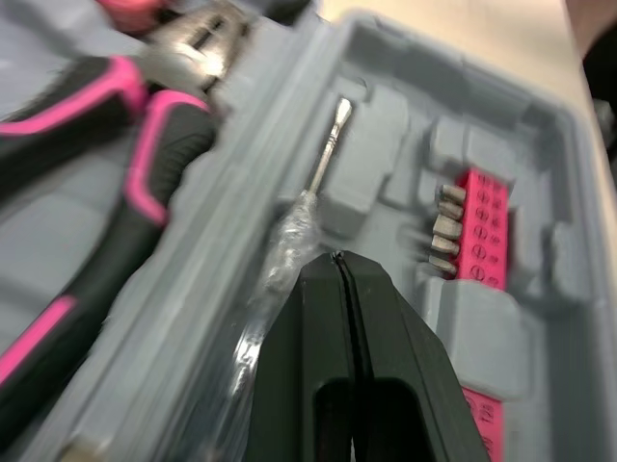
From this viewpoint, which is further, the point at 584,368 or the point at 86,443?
the point at 584,368

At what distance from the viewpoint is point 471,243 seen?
0.411 feet

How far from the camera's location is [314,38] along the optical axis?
15.6 centimetres

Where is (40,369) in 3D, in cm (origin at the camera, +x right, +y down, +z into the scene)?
(-5.7, 3.0, 8.1)

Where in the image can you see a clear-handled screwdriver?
[308, 208]

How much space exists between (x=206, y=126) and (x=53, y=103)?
4.3cm

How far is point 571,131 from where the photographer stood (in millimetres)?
168

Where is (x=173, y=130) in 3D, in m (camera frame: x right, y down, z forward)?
(-0.041, -0.031, 0.115)

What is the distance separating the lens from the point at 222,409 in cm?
9.0

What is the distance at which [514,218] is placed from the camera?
139 millimetres

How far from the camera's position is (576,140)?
16.4 cm

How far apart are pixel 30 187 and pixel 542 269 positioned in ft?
0.542

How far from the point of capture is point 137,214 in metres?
0.102

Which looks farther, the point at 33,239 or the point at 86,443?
the point at 33,239

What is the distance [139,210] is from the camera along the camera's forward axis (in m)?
0.102

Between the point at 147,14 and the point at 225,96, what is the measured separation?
0.048 meters

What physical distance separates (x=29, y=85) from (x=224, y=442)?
4.72 inches

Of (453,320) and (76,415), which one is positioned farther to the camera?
(453,320)
